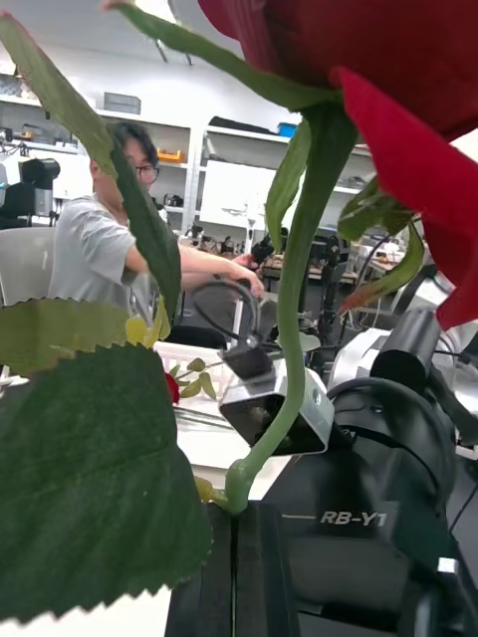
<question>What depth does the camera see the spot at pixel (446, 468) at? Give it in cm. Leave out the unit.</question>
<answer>21.2</answer>
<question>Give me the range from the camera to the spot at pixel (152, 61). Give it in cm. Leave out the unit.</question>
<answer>495.5</answer>
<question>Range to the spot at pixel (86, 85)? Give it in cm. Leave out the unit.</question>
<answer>495.5</answer>
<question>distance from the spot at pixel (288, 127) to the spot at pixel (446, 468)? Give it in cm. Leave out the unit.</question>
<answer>574.9</answer>
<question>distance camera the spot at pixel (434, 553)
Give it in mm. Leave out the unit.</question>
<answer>158</answer>
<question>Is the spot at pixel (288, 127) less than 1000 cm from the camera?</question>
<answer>yes</answer>
